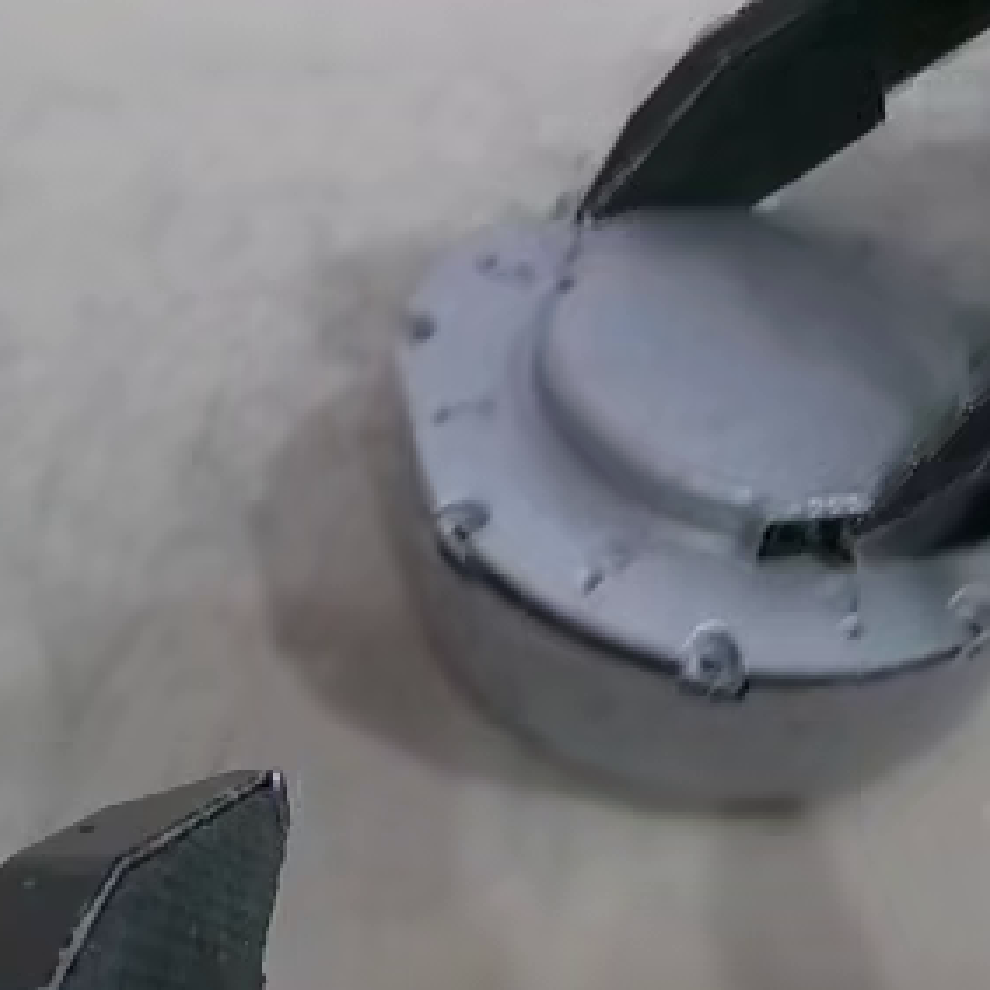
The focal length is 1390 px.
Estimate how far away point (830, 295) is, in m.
0.182
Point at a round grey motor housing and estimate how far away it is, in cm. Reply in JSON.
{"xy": [652, 386], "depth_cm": 16.6}
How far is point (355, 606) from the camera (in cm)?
19.3
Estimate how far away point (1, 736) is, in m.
0.174
